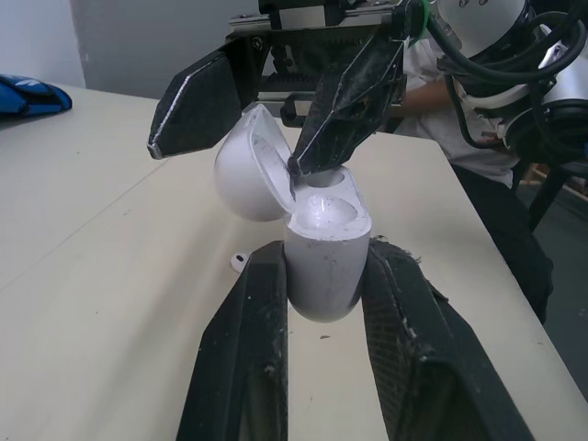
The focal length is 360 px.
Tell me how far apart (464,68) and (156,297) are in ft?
0.799

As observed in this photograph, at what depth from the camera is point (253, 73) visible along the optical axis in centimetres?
15.7

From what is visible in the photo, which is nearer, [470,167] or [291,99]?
[291,99]

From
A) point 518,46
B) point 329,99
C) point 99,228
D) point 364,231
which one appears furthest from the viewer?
point 99,228

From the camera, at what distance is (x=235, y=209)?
0.301 feet

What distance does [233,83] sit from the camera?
146 mm

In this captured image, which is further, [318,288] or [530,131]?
[530,131]

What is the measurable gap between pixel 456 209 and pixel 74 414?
1.326ft

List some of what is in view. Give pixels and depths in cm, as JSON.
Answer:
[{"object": "white earbud case", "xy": [323, 263], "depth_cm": 7.8}]

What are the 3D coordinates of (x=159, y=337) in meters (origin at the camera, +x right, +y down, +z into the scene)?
(-0.086, 0.074, 0.228)

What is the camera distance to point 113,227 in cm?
32.0

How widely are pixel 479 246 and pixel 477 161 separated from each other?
2.194 feet

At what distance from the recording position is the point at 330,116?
0.098 meters

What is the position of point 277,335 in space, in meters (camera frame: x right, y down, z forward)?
(-0.003, 0.020, 0.062)

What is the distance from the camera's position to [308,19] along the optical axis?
5.42 inches

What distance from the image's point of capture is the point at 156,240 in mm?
311

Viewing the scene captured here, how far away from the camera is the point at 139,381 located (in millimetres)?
202

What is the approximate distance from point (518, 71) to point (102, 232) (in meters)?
0.335
